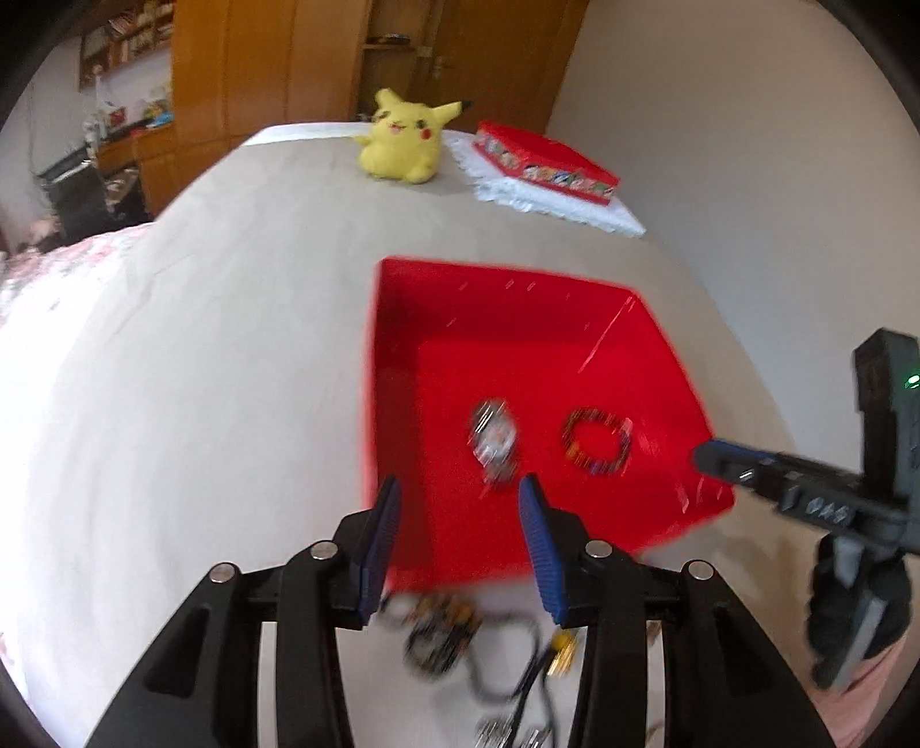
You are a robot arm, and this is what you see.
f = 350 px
Suppose a leash fixed at the camera lets a toy go as far as the silver watch at most. Could the toy get to the yellow plush toy? No
Would the yellow plush toy need a longer hook than the silver watch to pull it in to the camera? Yes
